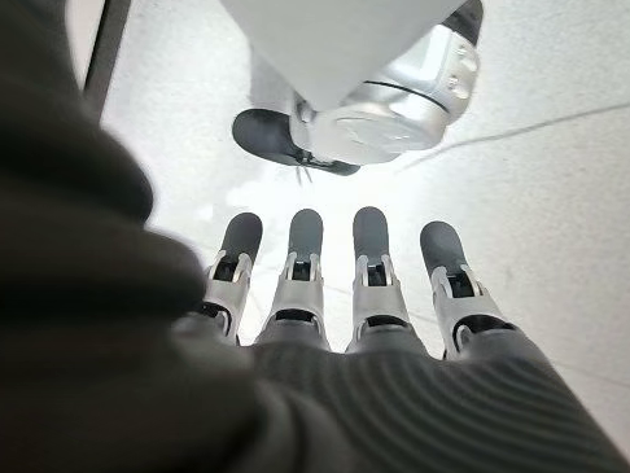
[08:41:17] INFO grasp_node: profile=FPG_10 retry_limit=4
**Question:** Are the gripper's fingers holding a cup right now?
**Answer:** No, no cup there.

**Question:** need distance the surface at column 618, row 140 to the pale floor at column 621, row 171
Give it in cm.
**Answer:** 4.1

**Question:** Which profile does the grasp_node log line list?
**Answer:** FPG_10

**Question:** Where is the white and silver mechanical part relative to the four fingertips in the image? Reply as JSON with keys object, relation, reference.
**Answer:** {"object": "white and silver mechanical part", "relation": "above in the image", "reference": "four fingertips"}

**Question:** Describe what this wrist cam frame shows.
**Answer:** A robotic hand with grey, dark-tipped fingers is spread over a pale, brightly lit surface, with a white and silver mechanical part at the top and a dark, blurry shape on the left.

